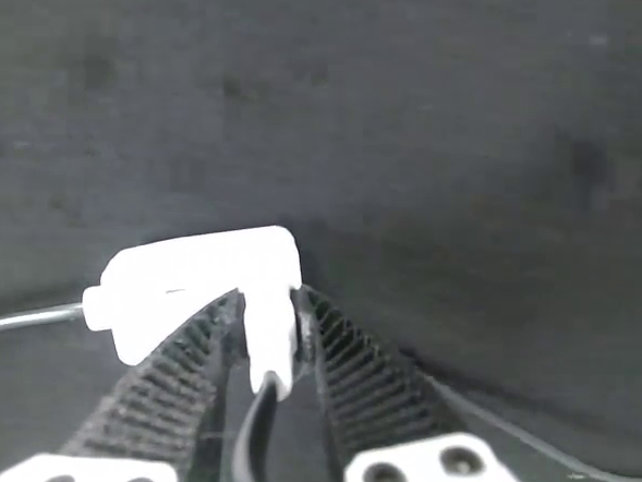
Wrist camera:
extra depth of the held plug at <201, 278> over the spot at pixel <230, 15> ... 2.2 cm
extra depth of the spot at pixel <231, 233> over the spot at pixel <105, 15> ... 2.1 cm
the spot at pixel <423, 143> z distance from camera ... 12.0 cm
